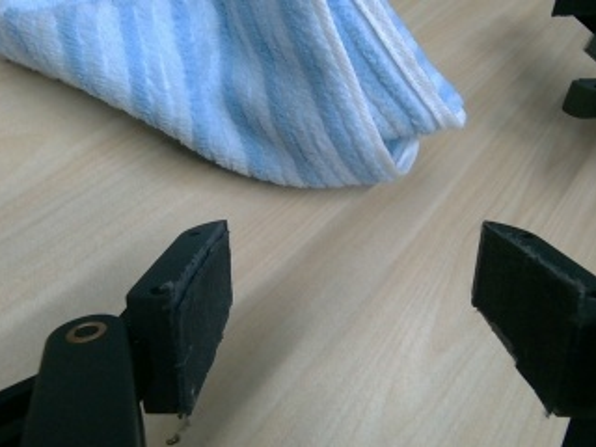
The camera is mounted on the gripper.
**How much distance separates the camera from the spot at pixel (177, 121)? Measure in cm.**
Close to 15.3 cm.

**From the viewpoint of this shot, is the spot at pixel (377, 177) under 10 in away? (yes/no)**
Yes

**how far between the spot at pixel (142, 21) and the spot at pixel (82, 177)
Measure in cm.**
Approximately 6.1 cm.

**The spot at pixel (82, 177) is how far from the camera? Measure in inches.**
6.1 in.

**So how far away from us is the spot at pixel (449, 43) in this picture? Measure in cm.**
27.3 cm or so.

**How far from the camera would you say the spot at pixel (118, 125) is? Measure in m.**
0.168 m, roughly.

